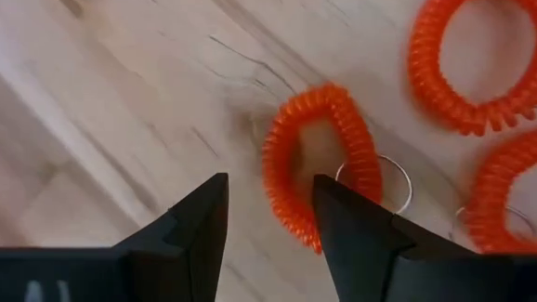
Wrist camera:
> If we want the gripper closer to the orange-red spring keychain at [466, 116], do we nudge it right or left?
Right
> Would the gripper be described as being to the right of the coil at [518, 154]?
No
